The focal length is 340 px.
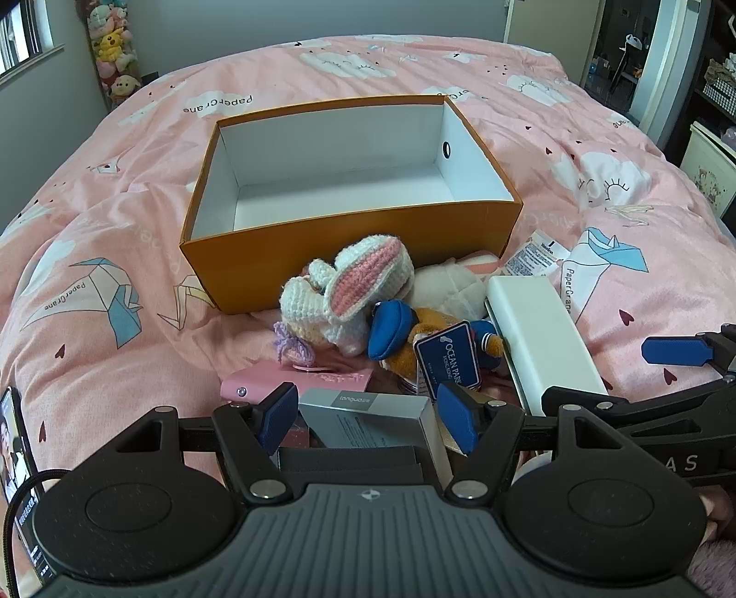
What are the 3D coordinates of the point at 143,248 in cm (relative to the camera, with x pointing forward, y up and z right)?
(33.2, 6.7, -26.2)

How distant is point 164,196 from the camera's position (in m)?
0.401

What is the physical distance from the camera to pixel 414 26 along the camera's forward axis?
156.5cm

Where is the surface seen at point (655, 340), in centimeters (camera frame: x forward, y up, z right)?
(17.0, -2.3, 19.3)

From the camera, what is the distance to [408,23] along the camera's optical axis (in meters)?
1.547

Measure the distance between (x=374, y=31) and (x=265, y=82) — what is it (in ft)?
4.833

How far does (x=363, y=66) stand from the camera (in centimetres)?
74.4

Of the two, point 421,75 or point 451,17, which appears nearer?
point 421,75

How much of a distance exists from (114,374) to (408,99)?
0.430 meters

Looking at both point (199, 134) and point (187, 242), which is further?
point (199, 134)

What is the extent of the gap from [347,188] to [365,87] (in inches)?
15.19

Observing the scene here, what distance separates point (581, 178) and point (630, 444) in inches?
20.10

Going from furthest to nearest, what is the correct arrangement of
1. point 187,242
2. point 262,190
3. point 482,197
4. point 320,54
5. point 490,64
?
point 490,64 > point 320,54 > point 262,190 > point 482,197 > point 187,242

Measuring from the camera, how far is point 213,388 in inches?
9.90

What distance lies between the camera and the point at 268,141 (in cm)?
39.4

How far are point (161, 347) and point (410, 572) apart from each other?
0.304 metres

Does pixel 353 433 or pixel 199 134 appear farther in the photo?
pixel 199 134

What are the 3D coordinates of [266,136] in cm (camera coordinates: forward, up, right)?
(38.6, 21.7, -13.1)

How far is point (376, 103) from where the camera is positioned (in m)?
0.372

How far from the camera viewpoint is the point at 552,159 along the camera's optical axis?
456 mm

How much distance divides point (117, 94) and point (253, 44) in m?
0.890

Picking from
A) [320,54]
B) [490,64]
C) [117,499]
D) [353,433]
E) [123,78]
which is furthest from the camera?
[123,78]

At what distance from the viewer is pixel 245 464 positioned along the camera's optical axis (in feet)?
0.222
